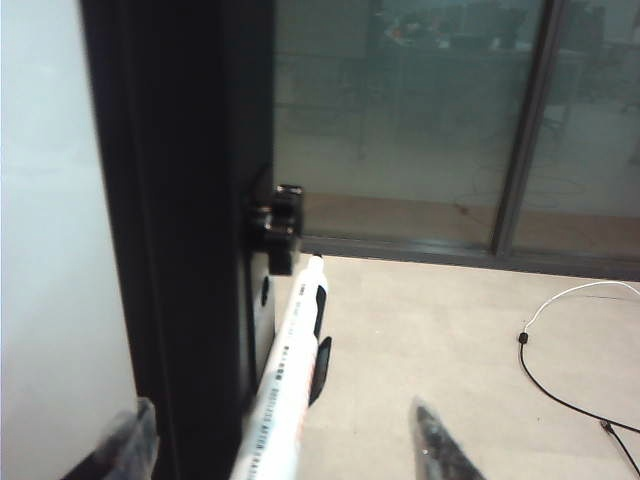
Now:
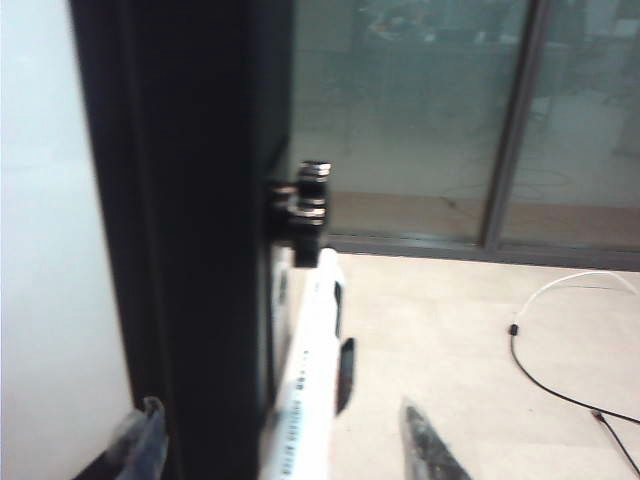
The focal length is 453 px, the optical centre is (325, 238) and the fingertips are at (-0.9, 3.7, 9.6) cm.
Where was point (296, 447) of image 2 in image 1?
[270, 427]
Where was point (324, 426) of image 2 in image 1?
[297, 411]
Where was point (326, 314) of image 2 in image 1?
[308, 315]
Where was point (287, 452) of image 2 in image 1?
[263, 431]
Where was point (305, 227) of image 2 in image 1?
[279, 241]
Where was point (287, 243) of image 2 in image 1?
[265, 254]
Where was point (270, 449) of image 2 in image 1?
[248, 428]
